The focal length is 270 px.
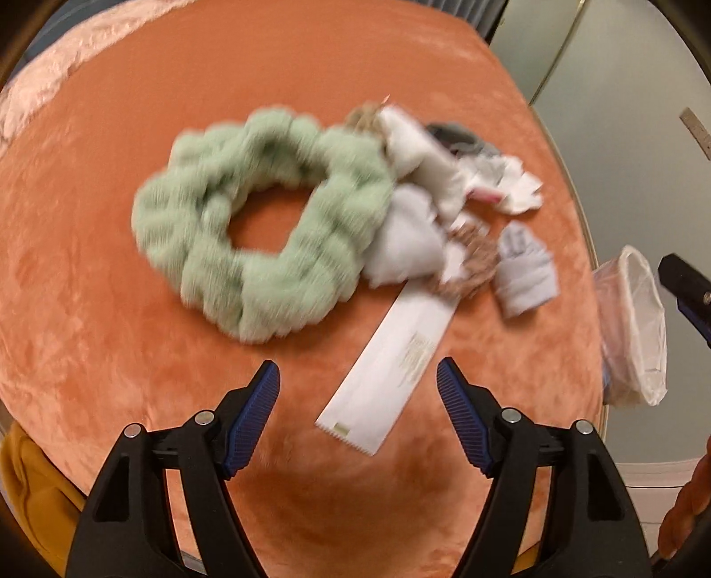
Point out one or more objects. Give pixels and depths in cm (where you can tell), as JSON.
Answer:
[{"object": "orange plush bed cover", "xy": [133, 334], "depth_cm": 14.8}, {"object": "pale green fluffy ring-shaped band", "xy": [249, 214]}, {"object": "small pale grey folded sock", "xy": [525, 271], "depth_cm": 17.7}]

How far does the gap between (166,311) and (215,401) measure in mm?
73

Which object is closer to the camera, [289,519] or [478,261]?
[289,519]

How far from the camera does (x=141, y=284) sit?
162 millimetres

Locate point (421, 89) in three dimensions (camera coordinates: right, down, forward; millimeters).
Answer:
(97, -298, 320)

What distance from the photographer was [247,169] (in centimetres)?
16.9

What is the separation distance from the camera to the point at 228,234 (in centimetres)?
19.0

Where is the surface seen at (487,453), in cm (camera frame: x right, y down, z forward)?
(3.8, 4.8, 6.2)

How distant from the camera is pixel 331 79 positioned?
29.5 centimetres

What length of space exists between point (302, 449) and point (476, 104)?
49.3 cm

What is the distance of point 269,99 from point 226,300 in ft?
0.885

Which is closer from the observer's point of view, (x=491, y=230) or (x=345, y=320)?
(x=345, y=320)

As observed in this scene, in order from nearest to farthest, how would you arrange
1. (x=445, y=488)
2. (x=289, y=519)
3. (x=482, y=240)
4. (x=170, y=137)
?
(x=289, y=519)
(x=445, y=488)
(x=482, y=240)
(x=170, y=137)

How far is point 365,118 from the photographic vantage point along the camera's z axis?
0.191 meters

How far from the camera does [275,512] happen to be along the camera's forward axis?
0.127 metres

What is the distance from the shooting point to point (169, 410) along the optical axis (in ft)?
0.450

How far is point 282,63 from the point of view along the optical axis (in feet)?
0.991

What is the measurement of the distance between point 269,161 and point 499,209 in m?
0.223
